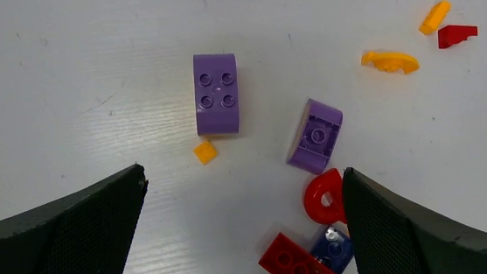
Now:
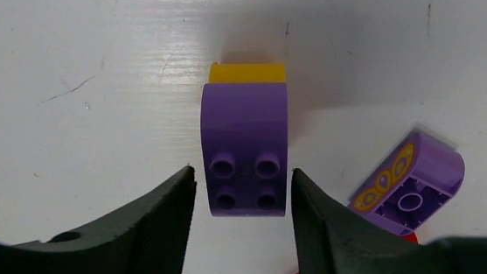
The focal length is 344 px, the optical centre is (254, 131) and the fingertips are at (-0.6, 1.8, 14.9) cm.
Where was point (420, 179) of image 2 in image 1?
[317, 115]
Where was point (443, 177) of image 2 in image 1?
[330, 114]
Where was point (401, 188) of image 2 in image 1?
[309, 124]
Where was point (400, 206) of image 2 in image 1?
[314, 139]
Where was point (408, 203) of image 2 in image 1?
[318, 137]
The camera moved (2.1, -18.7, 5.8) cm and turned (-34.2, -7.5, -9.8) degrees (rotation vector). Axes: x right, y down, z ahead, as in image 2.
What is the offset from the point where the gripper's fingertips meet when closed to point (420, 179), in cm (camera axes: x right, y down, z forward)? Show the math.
In image 1: (317, 115)
Lens distortion: small
Without the rotation = (317, 115) rotated by (34.2, 7.5, 9.8) degrees = (411, -111)
Shift in y = -111 - 179 = -290 px
Pixels from centre = -111 - 131 = -242 px
Depth = (focal length · move down - pixels from centre · move ahead) / shift = (344 · (-18.7) - (-242) · 5.8) / (-290) = (-6432.8 - (-1403.6)) / (-290) = -5029.2 / (-290) = 17.3 cm
Right of the camera = (x - centre x) · depth / focal length = (420 - 254) · 17.3 / 344 = 8.3 cm
Down from the camera = (y - centre y) · depth / focal length = (179 - 131) · 17.3 / 344 = 2.4 cm
Offset = (right, down, depth) - fingertips = (8.3, 2.4, 17.3) - (-0.6, 1.8, 14.9) = (8.9, 0.6, 2.4) cm
Between the fingers? no
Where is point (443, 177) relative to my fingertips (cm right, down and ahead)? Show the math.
In image 1: (330, 114)
Lens distortion: small
Without the rotation = (330, 114) rotated by (34.2, 7.5, 9.8) degrees = (429, -110)
Shift in y = -110 - 177 = -287 px
Pixels from centre = -110 - 131 = -241 px
Depth = (focal length · move down - pixels from centre · move ahead) / shift = (344 · (-18.7) - (-241) · 5.8) / (-287) = (-6432.8 - (-1397.8)) / (-287) = -5035 / (-287) = 17.5 cm
Right of the camera = (x - centre x) · depth / focal length = (443 - 254) · 17.5 / 344 = 9.6 cm
Down from the camera = (y - centre y) · depth / focal length = (177 - 131) · 17.5 / 344 = 2.3 cm
Offset = (right, down, depth) - fingertips = (9.6, 2.3, 17.5) - (-0.6, 1.8, 14.9) = (10.2, 0.5, 2.6) cm
Between the fingers? no
